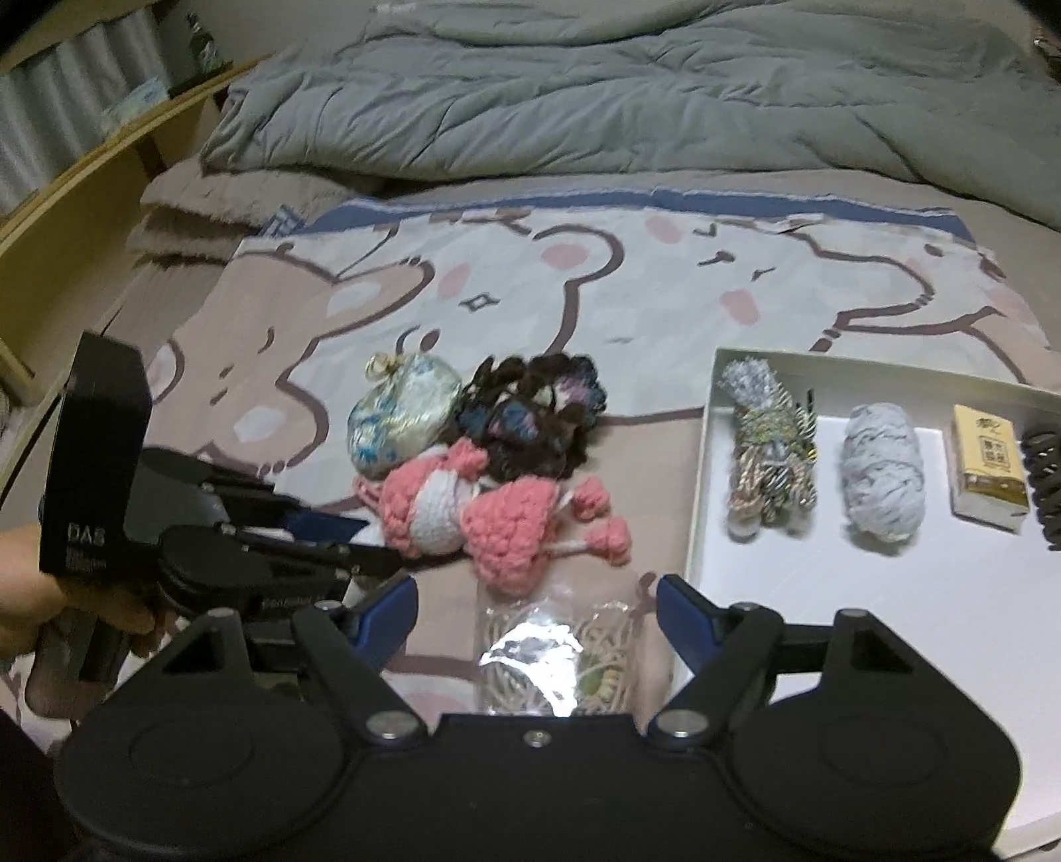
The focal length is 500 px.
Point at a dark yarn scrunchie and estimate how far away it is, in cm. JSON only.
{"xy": [532, 414], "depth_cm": 26.8}
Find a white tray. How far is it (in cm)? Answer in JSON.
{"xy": [955, 594], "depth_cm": 19.6}
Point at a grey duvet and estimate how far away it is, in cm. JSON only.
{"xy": [443, 91], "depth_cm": 58.6}
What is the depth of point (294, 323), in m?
0.474
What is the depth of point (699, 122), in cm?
53.2
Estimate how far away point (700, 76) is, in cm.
55.3
